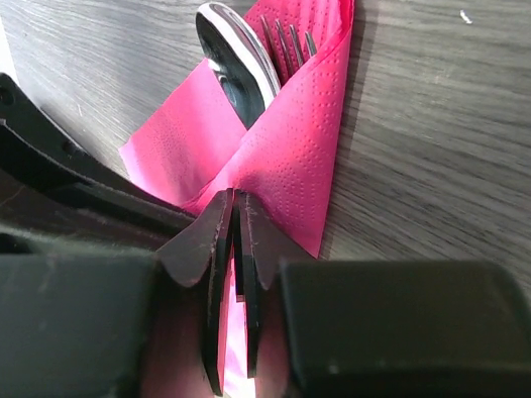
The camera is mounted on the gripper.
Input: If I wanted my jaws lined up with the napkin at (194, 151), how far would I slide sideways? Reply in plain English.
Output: 0.7 inches to the left to line up with the napkin at (194, 151).
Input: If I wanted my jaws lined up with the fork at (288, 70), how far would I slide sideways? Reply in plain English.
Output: 0.7 inches to the right to line up with the fork at (288, 70).
